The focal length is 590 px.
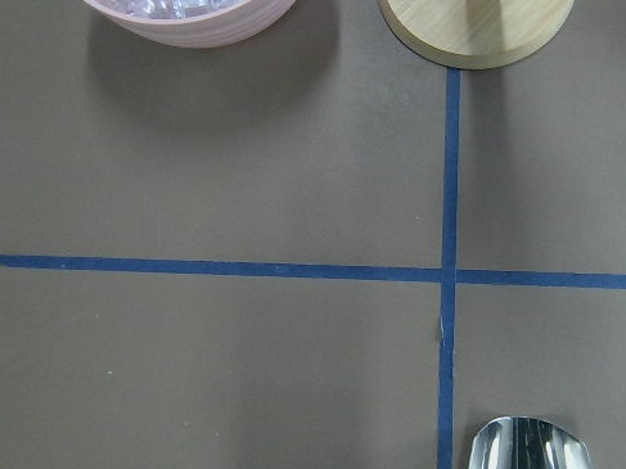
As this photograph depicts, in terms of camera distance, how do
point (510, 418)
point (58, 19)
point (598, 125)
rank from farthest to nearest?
point (58, 19) > point (598, 125) > point (510, 418)

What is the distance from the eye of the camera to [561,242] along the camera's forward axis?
1.342ft

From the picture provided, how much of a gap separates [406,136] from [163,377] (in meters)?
0.249

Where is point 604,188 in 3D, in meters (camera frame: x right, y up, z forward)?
(0.206, 0.033, 0.412)

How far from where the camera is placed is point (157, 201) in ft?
1.506

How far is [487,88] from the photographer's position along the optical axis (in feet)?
1.443

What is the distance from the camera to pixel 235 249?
17.41 inches

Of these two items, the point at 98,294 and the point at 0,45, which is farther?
the point at 0,45

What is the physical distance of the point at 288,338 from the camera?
0.423 meters

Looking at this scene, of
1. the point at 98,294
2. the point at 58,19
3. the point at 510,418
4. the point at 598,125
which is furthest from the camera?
the point at 58,19

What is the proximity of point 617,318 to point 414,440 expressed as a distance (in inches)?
6.35

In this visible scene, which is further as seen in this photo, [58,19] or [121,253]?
[58,19]

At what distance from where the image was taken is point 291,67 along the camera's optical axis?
0.466 metres

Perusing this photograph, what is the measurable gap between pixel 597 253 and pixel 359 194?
0.564 ft

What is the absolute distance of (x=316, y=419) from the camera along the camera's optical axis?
1.340 feet

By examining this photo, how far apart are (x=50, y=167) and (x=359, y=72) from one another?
251mm

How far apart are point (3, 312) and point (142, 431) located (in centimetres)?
14.2

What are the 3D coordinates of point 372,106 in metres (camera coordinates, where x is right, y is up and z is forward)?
(0.045, 0.097, 0.450)

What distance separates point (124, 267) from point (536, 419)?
313 mm

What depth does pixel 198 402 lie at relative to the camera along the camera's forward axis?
423mm

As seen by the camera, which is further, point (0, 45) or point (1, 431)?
point (0, 45)

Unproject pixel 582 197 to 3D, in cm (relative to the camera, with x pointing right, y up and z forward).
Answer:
(19.1, 2.6, 41.3)

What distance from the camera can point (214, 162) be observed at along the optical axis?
0.459m
